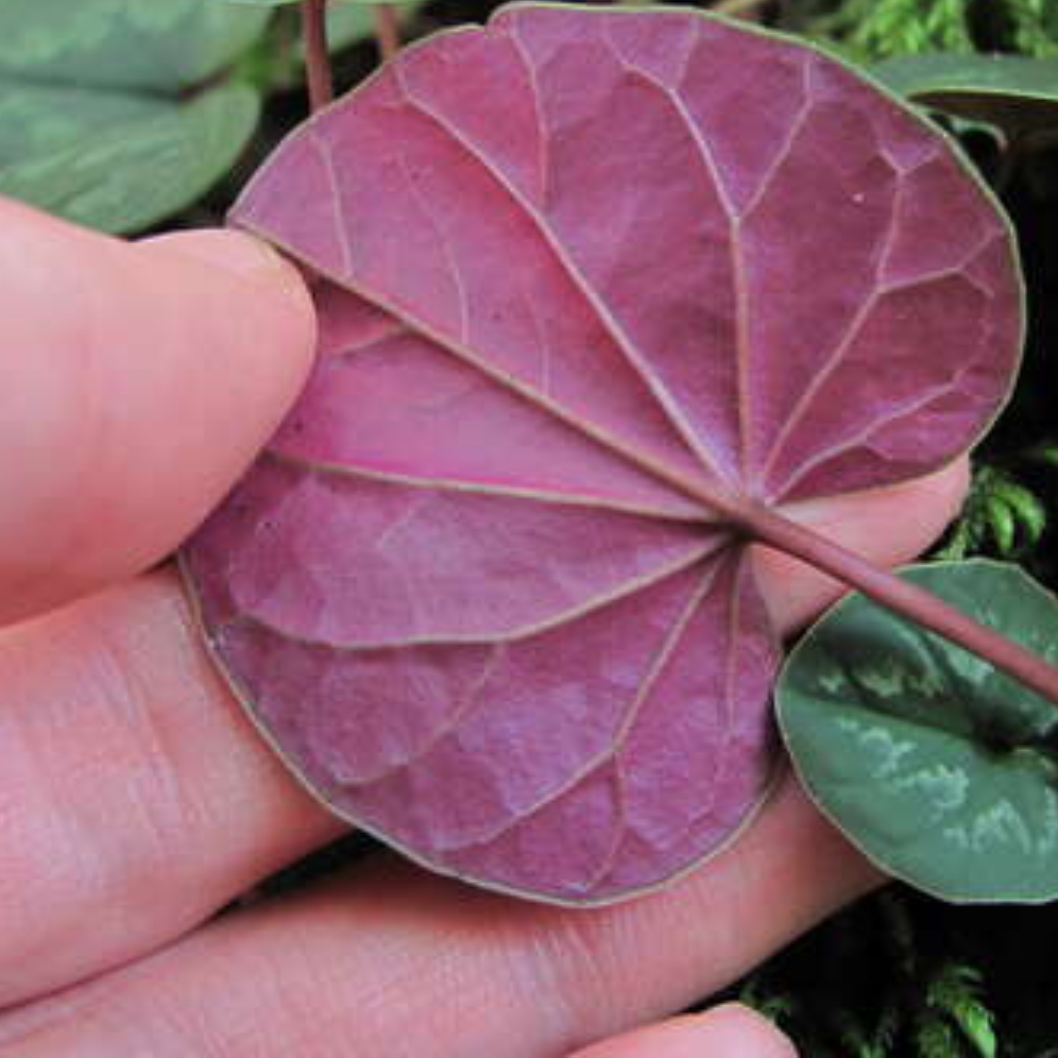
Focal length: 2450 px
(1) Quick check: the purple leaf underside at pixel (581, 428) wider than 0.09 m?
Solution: No.
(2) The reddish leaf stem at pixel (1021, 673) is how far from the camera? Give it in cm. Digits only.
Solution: 14.1
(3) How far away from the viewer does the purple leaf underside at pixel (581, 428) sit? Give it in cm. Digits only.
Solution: 14.7
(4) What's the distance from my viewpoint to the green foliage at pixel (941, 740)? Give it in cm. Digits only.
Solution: 14.7
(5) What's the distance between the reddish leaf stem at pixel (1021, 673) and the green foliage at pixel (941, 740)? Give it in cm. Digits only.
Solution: 0.9
